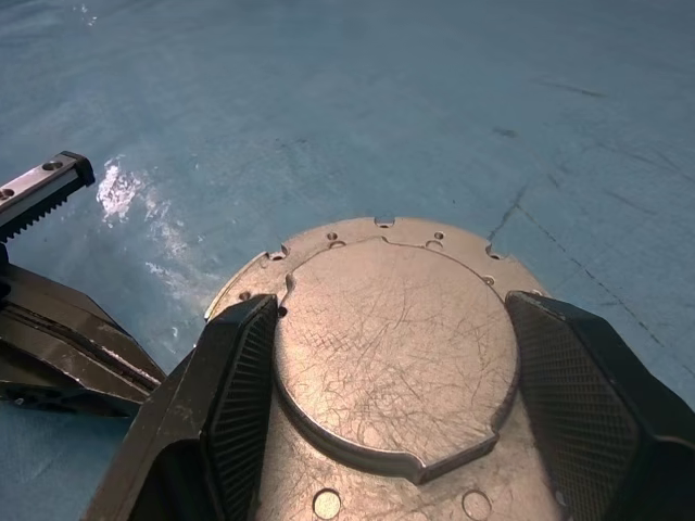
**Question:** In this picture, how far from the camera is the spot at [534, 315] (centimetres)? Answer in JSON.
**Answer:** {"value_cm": 9.1}

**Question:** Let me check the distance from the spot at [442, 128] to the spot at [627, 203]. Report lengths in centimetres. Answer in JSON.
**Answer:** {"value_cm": 9.3}

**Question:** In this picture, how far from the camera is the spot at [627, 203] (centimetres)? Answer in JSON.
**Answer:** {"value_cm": 18.3}

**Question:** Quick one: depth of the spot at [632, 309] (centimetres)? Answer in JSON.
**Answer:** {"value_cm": 15.1}

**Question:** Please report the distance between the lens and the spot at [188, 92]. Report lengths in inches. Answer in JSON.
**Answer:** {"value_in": 10.9}

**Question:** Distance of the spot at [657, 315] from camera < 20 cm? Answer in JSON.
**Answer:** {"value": true}

